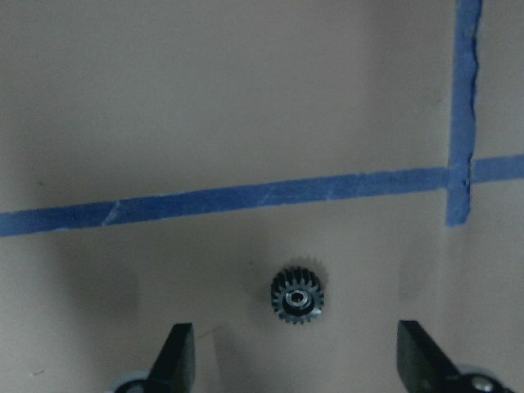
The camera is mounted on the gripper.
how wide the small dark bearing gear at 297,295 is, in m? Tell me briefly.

To fit around the small dark bearing gear at 297,295, the fingers should spread 0.022 meters.

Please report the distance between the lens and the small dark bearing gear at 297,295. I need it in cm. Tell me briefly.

The small dark bearing gear at 297,295 has a depth from the camera of 16.2 centimeters.

